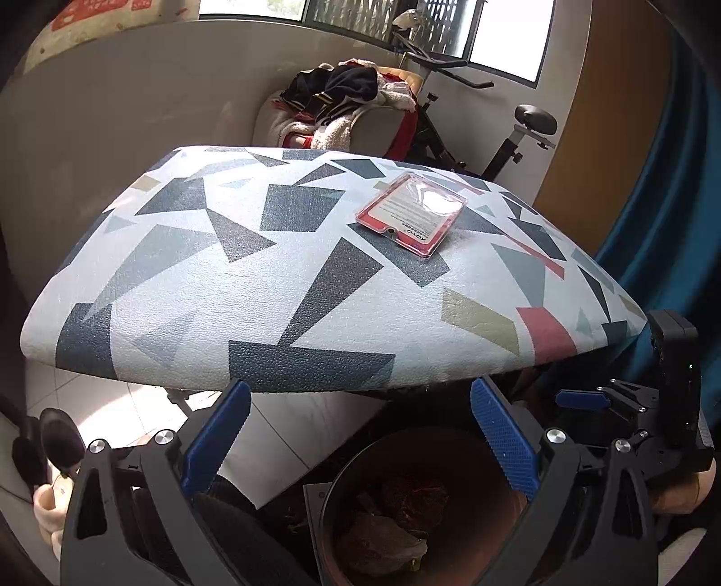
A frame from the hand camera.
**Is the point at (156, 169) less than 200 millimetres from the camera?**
No

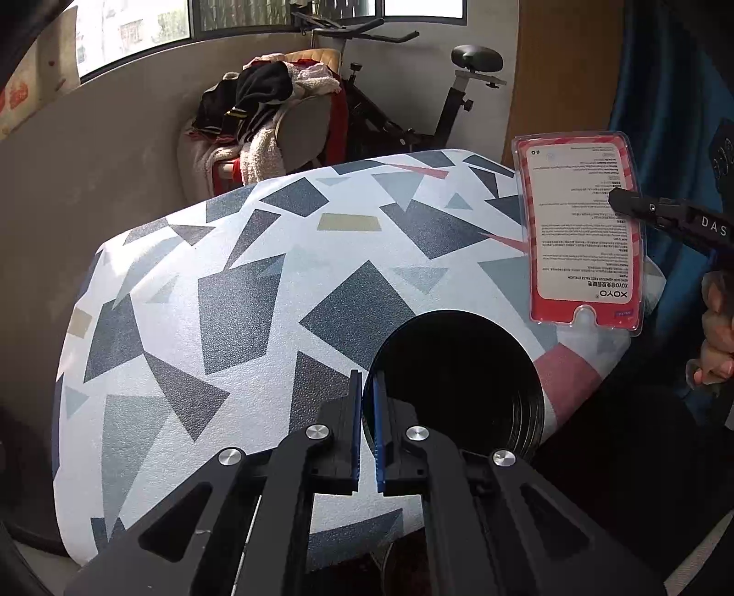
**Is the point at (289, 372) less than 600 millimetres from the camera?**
Yes

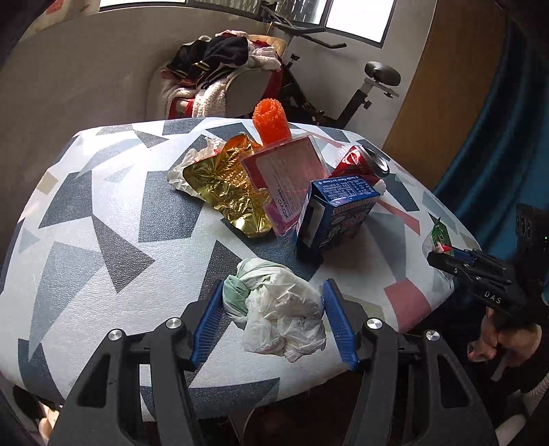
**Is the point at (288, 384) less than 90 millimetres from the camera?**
No

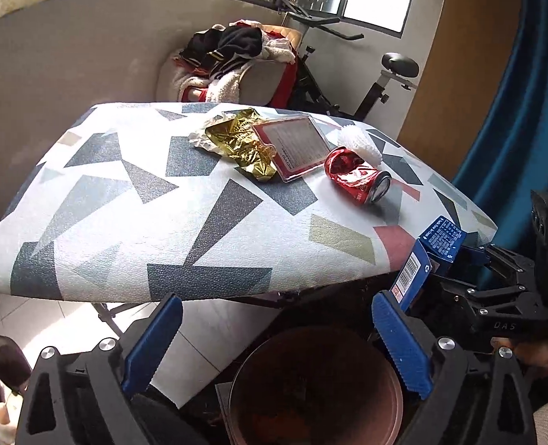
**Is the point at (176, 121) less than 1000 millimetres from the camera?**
Yes

